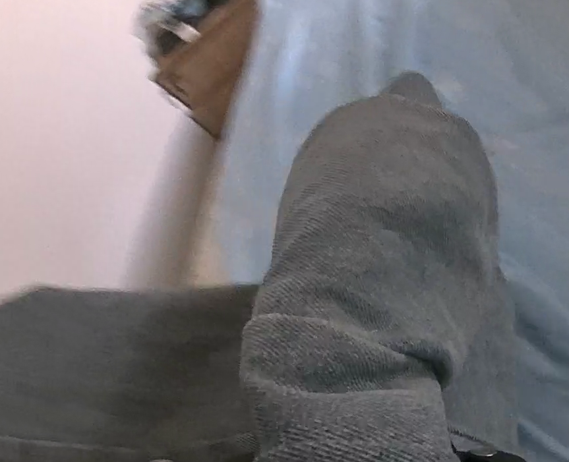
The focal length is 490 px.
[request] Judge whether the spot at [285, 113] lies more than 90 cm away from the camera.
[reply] No
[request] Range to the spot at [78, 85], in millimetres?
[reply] I'd estimate 1149 mm.
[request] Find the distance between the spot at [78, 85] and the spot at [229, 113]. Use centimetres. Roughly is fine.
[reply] Straight line: 46 cm.
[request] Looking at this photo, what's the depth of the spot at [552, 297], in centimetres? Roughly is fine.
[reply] Approximately 28 cm.
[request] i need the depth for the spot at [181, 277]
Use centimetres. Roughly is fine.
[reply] 122 cm.
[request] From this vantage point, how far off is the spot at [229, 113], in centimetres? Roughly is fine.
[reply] It's about 142 cm away.
